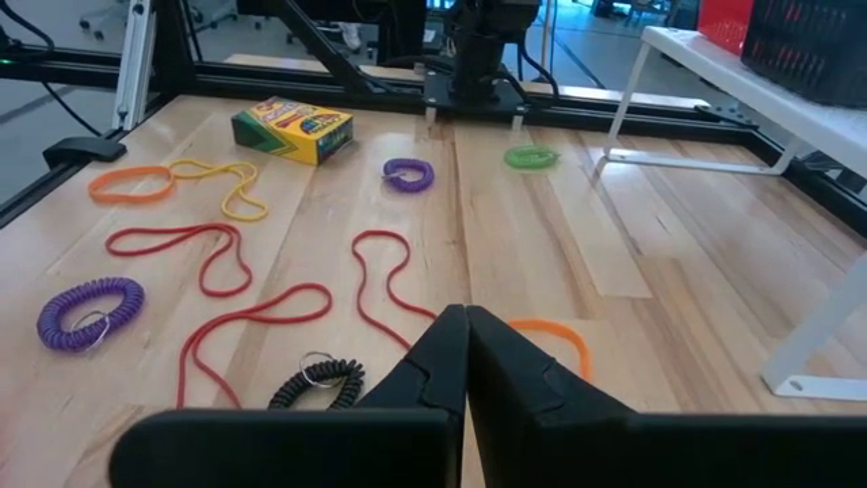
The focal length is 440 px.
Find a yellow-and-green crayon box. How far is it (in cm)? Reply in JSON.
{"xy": [290, 129], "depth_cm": 41.8}
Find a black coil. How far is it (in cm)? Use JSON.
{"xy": [323, 372], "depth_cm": 23.1}
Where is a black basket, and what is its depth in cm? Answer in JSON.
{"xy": [805, 48], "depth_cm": 28.7}
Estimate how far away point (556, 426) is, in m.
0.052
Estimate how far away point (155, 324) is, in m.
0.255
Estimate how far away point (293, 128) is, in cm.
42.1
